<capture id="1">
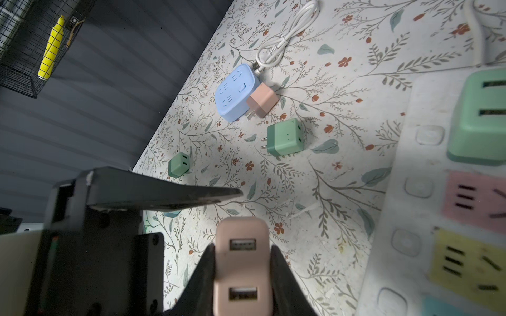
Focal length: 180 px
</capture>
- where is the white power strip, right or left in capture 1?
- right
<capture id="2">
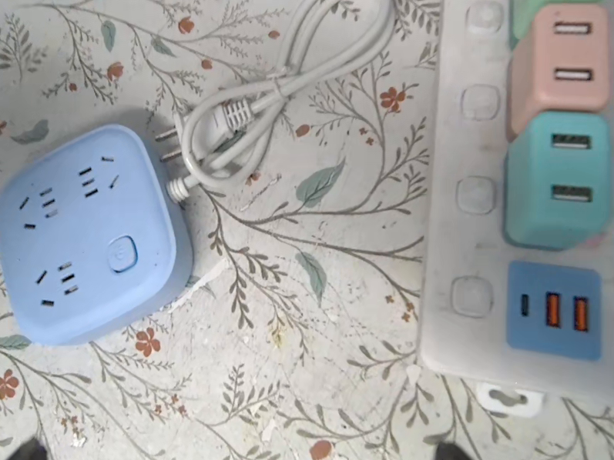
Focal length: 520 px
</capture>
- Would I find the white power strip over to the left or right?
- right
